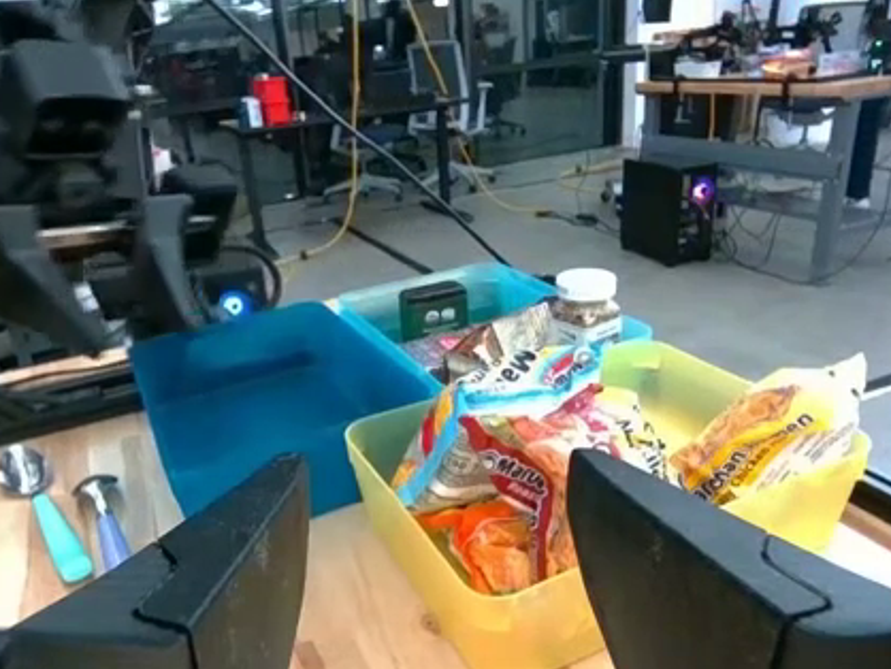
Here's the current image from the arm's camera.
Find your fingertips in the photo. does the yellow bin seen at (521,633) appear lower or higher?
lower

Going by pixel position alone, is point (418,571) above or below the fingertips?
below

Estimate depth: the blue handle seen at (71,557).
approx. 44.1 cm

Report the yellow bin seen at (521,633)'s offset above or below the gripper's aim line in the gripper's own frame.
down 16.7 cm

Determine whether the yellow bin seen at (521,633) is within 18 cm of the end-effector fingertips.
no

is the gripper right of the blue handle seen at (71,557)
yes

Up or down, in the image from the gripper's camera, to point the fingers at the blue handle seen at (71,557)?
down

